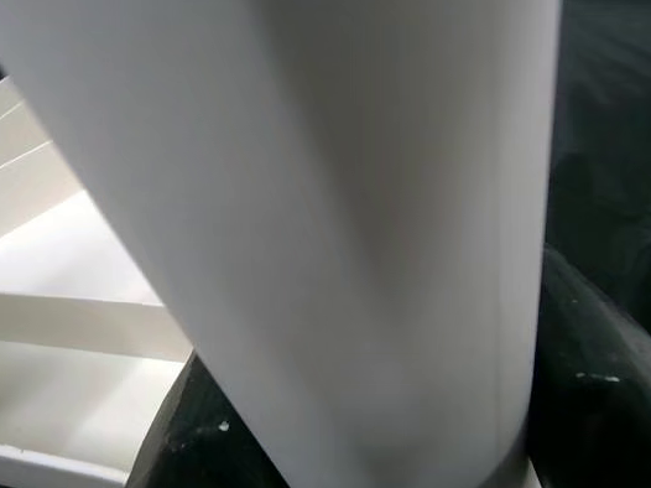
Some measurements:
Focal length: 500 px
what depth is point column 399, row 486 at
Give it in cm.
Seen from the camera, point column 399, row 486 lies at a depth of 6.0 centimetres.

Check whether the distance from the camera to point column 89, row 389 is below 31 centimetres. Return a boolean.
True

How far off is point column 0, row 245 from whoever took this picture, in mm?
Point column 0, row 245 has a depth from the camera of 316 millimetres.

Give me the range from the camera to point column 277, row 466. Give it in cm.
The distance from the camera to point column 277, row 466 is 6.3 centimetres.

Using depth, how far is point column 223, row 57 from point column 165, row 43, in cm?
Between point column 223, row 57 and point column 165, row 43, the distance is 0.5 centimetres.

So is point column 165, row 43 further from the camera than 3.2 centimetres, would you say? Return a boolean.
True

